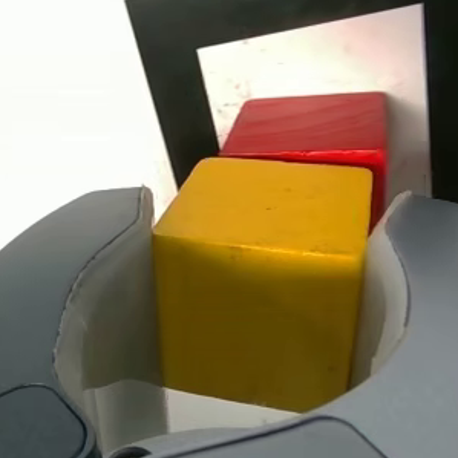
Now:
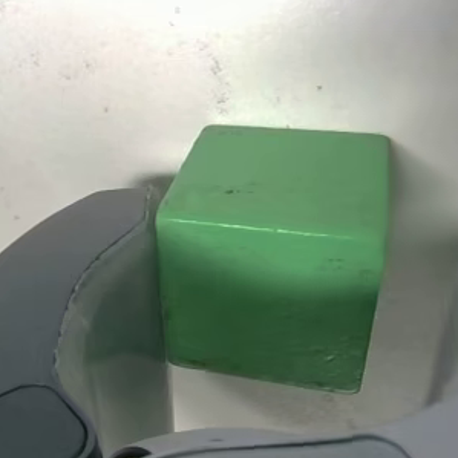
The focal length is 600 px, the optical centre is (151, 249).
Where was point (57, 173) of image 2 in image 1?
out of view
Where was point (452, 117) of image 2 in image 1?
out of view
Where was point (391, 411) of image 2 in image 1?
out of view
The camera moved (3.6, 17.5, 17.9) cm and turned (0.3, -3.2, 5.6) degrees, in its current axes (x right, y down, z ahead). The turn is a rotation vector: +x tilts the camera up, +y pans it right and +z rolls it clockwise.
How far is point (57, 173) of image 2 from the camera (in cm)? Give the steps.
In image 1: out of view, so can't triangulate
Depth by eye ≈ 16.0 cm
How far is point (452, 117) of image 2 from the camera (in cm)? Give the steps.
In image 1: out of view, so can't triangulate
Depth by eye ≈ 12.2 cm
